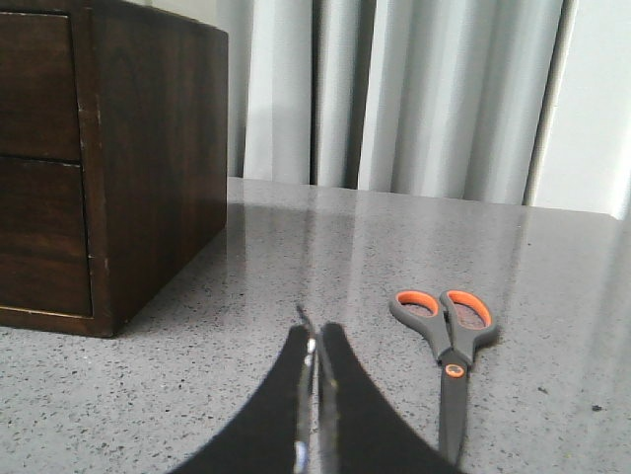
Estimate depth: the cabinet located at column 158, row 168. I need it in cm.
About 35.0 cm
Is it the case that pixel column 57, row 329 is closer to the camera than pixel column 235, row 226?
Yes
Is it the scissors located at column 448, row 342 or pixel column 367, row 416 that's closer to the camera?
Pixel column 367, row 416
